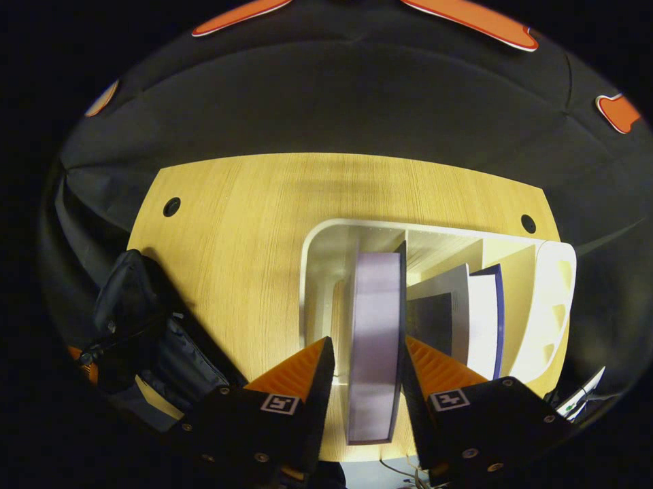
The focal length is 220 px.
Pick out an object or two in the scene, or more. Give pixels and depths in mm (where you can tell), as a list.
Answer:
- grey book [442,299]: 145 mm
- lilac book [375,325]: 122 mm
- white bookshelf [322,272]

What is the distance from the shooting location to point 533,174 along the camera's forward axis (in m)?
0.312

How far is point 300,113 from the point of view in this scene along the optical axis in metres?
0.287

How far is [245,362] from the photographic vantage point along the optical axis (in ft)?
0.994

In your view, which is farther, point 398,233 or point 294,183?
point 294,183

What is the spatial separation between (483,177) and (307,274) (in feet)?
1.561

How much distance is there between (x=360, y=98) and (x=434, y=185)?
247 millimetres

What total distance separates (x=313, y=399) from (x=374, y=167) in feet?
1.408

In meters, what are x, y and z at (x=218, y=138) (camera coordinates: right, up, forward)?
(-0.227, 0.241, 0.354)

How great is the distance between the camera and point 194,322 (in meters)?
0.319

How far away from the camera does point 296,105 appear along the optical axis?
267 mm

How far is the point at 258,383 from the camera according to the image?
8.5 cm

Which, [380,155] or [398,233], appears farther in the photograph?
[380,155]

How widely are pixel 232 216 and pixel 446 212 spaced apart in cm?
40.8

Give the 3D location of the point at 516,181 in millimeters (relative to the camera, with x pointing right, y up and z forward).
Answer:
(480, 195, 381)

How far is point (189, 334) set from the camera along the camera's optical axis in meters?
0.285

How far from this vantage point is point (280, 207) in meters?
0.390

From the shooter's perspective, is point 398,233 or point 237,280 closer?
point 398,233
